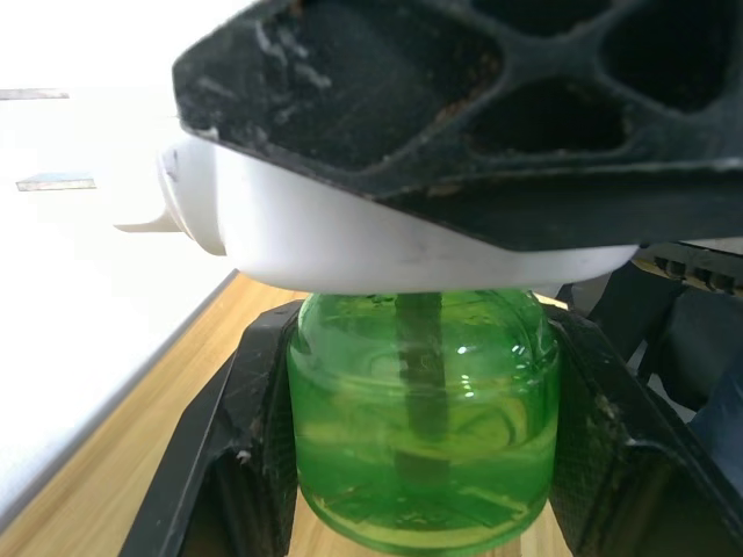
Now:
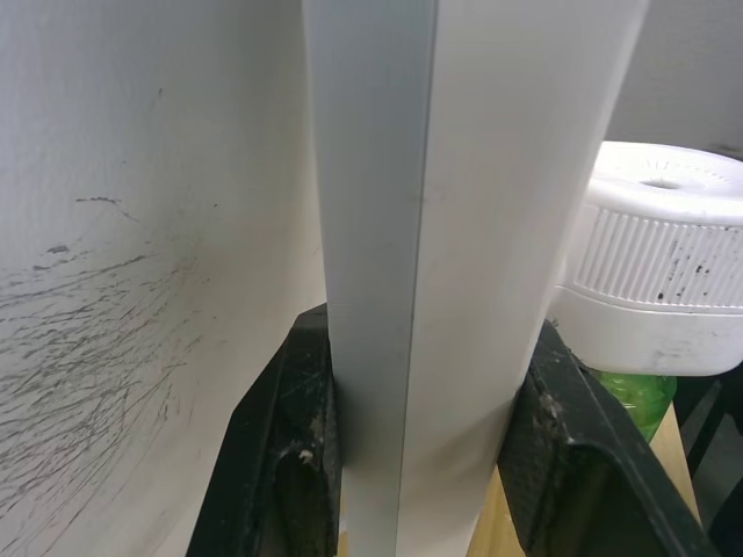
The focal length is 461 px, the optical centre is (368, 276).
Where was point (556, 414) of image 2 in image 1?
on the gripper
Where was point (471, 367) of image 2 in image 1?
out of view
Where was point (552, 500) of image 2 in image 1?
on the gripper
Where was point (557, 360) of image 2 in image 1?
on the gripper
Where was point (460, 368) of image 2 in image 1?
out of view
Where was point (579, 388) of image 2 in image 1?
on the gripper
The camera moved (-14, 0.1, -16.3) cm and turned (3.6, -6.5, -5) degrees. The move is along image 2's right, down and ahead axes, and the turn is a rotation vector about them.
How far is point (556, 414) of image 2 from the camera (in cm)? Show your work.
Same point in image 1: it moves with the camera, so can't triangulate
Depth ≈ 5.9 cm
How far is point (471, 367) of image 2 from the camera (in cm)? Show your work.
Same point in image 1: out of view, so can't triangulate
Depth ≈ 6.1 cm
